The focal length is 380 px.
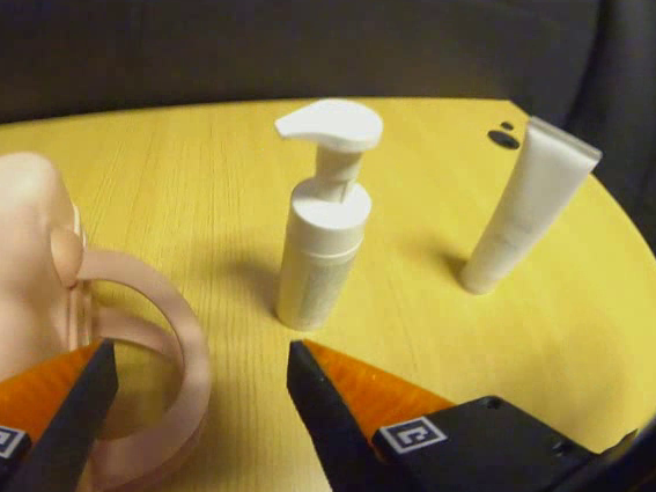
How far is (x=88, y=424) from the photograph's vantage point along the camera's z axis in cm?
9.2

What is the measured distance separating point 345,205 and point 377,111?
37.9cm

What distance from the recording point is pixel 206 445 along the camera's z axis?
0.669ft

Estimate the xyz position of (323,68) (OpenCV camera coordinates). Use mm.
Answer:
(7, -266, 457)

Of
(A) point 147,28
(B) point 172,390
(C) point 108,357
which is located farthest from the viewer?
(A) point 147,28

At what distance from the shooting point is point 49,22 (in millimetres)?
260

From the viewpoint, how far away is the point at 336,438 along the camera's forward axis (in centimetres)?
10.2

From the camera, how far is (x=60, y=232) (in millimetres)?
169

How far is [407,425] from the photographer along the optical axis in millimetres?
89

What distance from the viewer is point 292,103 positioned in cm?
49.2

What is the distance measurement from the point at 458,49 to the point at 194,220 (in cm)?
48.1

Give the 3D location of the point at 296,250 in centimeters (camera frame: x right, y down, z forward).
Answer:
(-1.7, 0.3, 20.9)

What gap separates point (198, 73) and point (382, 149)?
0.258 metres

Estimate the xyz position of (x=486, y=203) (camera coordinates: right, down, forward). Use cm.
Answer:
(18.9, -4.6, 40.8)

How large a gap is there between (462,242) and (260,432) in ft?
0.860

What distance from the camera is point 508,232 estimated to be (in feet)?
0.873

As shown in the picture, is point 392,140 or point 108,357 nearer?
point 108,357

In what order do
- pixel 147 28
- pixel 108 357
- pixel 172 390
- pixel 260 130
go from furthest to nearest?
pixel 260 130 → pixel 147 28 → pixel 172 390 → pixel 108 357

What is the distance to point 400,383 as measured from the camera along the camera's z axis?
0.402 ft

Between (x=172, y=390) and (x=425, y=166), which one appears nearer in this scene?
(x=172, y=390)

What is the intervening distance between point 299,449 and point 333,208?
17.6 cm

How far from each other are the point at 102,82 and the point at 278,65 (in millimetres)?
236

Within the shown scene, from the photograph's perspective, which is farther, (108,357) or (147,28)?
(147,28)
